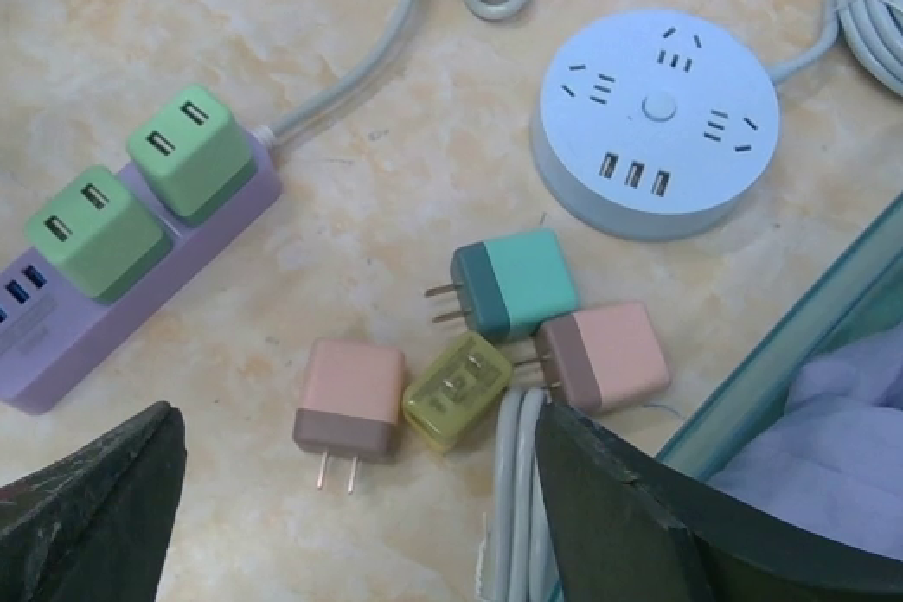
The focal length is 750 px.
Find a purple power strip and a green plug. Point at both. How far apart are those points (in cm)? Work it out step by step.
Purple power strip: at (56, 336), depth: about 31.2 cm
Green plug: at (96, 234), depth: about 27.6 cm
Difference across the image: about 4.9 cm
Depth difference = 31.2 - 27.6 = 3.6 cm
Straight-line distance = sqrt(difference across the image^2 + depth difference^2) = sqrt(4.9^2 + 3.6^2) = 6.1 cm
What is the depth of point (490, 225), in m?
0.36
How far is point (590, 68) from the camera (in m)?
0.35
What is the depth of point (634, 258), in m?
0.35
